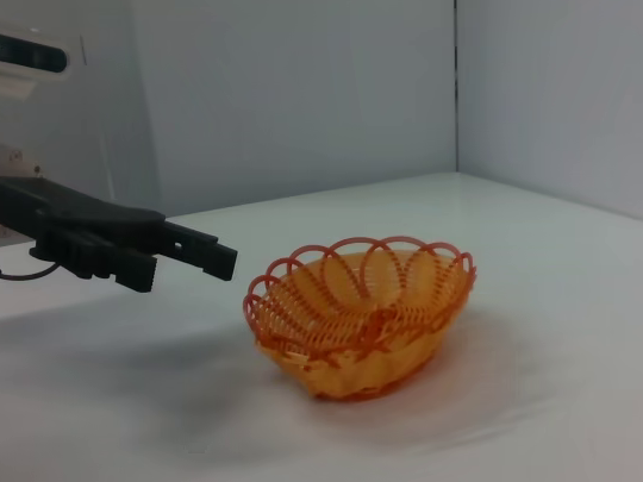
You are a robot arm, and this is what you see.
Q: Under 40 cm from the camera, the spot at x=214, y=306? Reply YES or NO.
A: NO.
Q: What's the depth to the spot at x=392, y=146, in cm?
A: Approximately 95.4 cm.
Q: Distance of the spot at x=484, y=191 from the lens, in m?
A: Around 0.857 m.
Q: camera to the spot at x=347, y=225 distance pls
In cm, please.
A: That's 76.0 cm.
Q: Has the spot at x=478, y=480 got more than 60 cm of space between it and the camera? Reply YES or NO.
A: NO.
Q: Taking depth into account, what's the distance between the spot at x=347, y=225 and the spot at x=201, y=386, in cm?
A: 35.5 cm or so.
